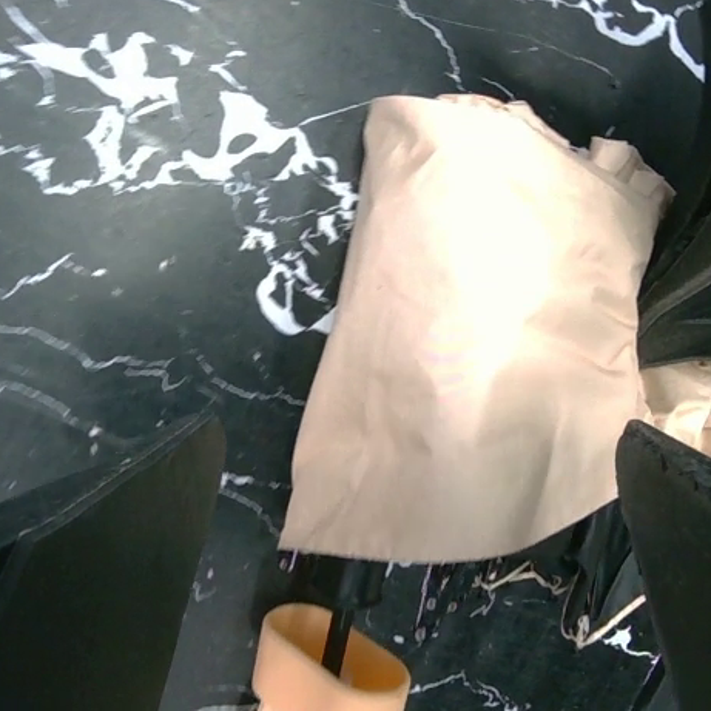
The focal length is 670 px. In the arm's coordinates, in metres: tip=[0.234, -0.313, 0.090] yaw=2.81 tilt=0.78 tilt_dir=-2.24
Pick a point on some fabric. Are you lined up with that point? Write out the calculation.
Fabric: at (477, 341)
Spot straight below the gripper: (396, 411)
Gap right in the picture ≈ 0.019 m
Gap up in the picture ≈ 0.017 m
Picture right, in the arm's axes = (cos(yaw), sin(yaw)) = (cos(2.81), sin(2.81)) = (-0.946, 0.326)
Picture up, in the arm's axes = (-sin(yaw), cos(yaw)) = (-0.326, -0.946)
Move = gap right × picture right + gap up × picture up = 0.019 × (-0.946, 0.326) + 0.017 × (-0.326, -0.946) = (-0.024, -0.010) m
Target = tip + move = (0.234, -0.313) + (-0.024, -0.010) = (0.210, -0.323) m
Distance to move = √((-0.024)² + (-0.010)²) = 0.026 m
Lined up (within 0.02 m)? 0.026 ≥ 0.02, so no
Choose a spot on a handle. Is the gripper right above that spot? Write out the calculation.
Handle: at (330, 673)
Spot straight below the gripper: (396, 411)
Gap right in the picture ≈ -0.014 m
Gap up in the picture ≈ -0.083 m
Picture right, in the arm's axes = (cos(yaw), sin(yaw)) = (cos(2.81), sin(2.81)) = (-0.946, 0.326)
Picture up, in the arm's axes = (-sin(yaw), cos(yaw)) = (-0.326, -0.946)
Move = gap right × picture right + gap up × picture up = -0.014 × (-0.946, 0.326) + (-0.083) × (-0.326, -0.946) = (0.040, 0.074) m
Target = tip + move = (0.234, -0.313) + (0.040, 0.074) = (0.274, -0.239) m
Distance to move = √(0.040² + 0.074²) = 0.084 m
Lined up (within 0.02 m)? 0.084 ≥ 0.02, so no
